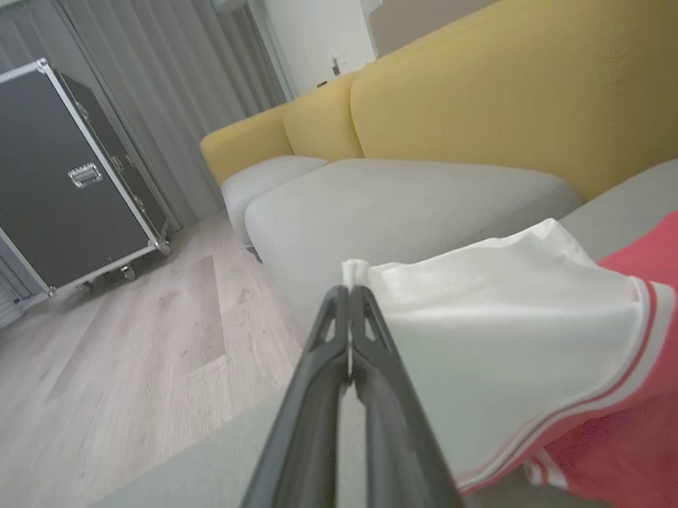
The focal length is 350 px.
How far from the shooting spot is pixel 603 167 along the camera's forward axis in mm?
642

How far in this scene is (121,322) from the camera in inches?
67.24

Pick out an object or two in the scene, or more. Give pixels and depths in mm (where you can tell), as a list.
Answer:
- black case (37, 177): 1952 mm
- white sleeve (496, 310)

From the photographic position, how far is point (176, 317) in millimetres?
1537

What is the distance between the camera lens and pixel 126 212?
2171 millimetres

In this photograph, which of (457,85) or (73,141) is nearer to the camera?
(457,85)

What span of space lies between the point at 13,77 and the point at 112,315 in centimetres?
135.1

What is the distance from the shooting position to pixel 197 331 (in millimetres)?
1360

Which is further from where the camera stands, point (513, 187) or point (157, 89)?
point (157, 89)

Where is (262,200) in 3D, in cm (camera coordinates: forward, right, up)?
(132.3, -28.9, 20.4)

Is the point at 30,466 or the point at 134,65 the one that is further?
the point at 134,65

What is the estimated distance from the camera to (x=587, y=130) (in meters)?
0.632

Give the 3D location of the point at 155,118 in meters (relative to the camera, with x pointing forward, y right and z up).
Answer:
(3.055, -1.594, 1.178)

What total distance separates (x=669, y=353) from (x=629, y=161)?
685 millimetres

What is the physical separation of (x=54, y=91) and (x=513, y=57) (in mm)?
2293

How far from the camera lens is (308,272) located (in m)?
0.665

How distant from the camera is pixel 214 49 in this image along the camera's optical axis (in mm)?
3091

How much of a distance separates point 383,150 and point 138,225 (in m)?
1.686
